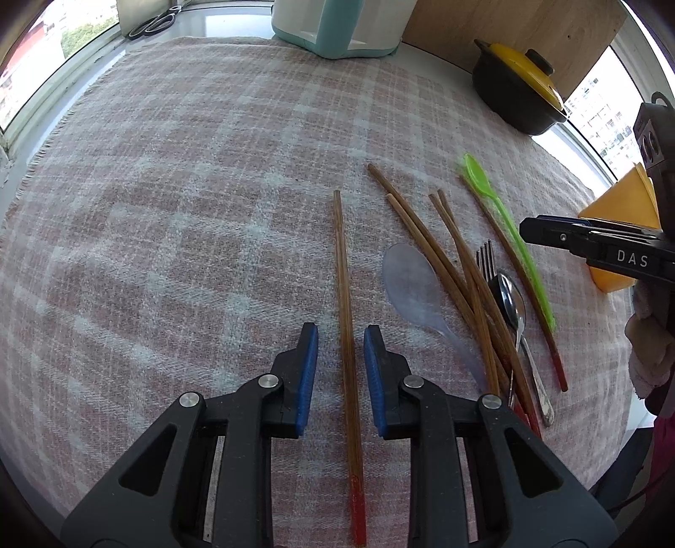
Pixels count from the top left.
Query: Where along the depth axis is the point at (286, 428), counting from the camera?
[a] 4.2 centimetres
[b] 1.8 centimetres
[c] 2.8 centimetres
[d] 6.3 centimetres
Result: [d] 6.3 centimetres
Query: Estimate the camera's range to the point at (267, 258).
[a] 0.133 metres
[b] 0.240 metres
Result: [a] 0.133 metres
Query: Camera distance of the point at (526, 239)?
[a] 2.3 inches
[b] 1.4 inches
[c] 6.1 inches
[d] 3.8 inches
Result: [c] 6.1 inches
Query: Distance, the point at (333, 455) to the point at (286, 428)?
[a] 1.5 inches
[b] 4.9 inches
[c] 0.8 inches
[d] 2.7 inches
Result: [d] 2.7 inches
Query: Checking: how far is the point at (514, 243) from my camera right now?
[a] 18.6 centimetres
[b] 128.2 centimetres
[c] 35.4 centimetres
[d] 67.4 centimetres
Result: [a] 18.6 centimetres
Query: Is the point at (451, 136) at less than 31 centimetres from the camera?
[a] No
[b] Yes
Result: [b] Yes
